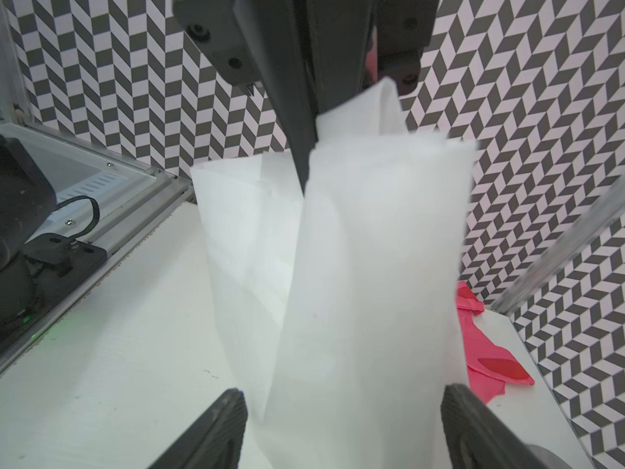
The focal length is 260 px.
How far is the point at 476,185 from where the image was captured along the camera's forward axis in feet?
1.582

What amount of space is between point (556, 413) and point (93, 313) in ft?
2.314

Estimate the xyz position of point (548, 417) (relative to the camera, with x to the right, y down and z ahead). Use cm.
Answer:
(39.6, 28.6, 42.6)

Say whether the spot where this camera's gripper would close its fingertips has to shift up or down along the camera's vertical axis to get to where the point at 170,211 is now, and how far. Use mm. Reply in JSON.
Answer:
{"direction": "up", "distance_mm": 88}

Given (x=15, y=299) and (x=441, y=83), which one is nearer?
(x=15, y=299)

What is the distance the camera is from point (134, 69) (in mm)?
406

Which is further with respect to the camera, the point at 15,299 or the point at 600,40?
the point at 600,40

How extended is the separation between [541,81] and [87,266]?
2.150ft

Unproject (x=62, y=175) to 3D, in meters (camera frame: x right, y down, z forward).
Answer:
(-0.385, -0.084, 0.413)

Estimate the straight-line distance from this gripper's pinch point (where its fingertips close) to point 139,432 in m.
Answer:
0.231

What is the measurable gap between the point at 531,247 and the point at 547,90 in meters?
0.295

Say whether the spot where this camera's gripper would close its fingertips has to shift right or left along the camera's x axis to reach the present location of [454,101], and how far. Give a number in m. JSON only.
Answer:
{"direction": "right", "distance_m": 0.216}

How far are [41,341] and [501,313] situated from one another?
801 mm

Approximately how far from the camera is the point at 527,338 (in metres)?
0.549

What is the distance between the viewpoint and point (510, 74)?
1.261ft

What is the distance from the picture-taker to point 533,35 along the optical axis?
1.182 feet

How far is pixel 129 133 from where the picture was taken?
1.511ft

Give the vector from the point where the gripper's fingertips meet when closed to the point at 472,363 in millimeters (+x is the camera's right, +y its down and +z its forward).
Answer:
(259, 146, 333)

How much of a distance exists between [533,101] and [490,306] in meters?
0.438

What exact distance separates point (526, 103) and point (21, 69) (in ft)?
2.575

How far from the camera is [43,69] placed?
1.374 ft

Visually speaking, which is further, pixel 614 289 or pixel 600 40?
pixel 614 289

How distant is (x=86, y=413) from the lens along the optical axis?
0.224 m

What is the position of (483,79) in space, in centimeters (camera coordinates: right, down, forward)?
(25.5, -21.5, 39.2)

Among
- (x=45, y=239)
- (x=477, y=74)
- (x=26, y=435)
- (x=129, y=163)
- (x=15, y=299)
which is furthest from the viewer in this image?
(x=129, y=163)

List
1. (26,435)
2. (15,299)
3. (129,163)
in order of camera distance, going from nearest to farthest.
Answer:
(26,435), (15,299), (129,163)

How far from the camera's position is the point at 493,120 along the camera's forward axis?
418 millimetres
